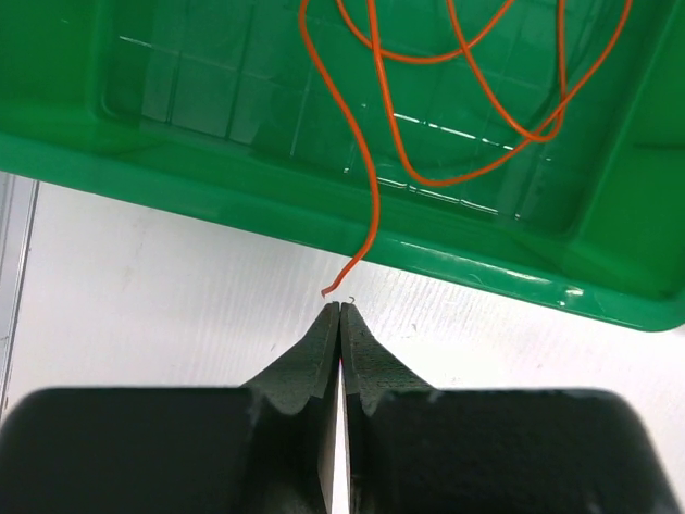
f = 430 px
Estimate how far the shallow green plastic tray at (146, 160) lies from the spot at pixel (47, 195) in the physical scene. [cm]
8.8 cm
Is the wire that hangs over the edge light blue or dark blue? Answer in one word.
Orange
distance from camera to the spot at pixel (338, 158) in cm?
18.4 cm
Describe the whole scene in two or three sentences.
A green plastic tray sits on a white surface, with a thin orange-red wire looped inside it. One end of the wire hangs over the tray's near edge. Dark gripper jaws at the bottom of the picture point toward that end.
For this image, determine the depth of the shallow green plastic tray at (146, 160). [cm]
13.3 cm
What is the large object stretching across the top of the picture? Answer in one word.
Tray
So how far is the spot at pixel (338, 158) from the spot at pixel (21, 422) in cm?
16.2 cm
